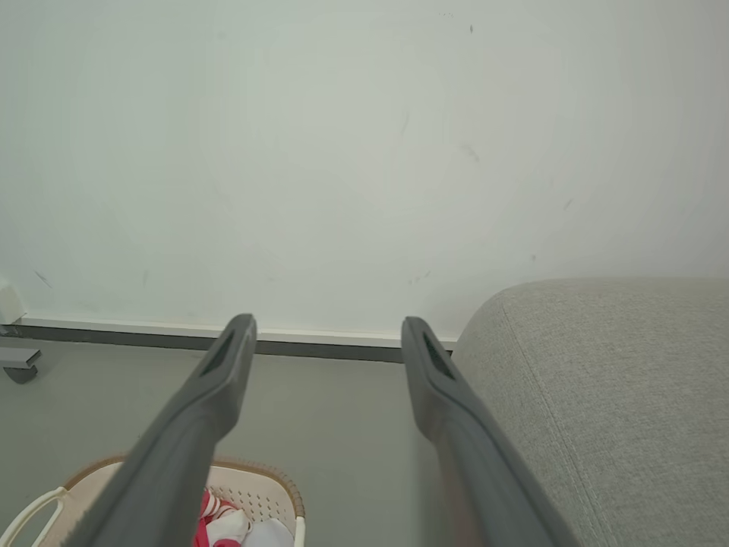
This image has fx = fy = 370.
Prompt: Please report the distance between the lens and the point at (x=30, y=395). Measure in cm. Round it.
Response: That's 70 cm.

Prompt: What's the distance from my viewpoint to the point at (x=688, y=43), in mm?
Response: Around 514 mm.

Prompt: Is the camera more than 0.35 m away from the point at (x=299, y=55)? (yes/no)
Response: Yes.

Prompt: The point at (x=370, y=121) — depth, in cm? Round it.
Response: About 59 cm.

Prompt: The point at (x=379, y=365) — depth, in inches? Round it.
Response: Close to 31 in.

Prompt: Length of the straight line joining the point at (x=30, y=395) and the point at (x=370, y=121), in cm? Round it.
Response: roughly 87 cm

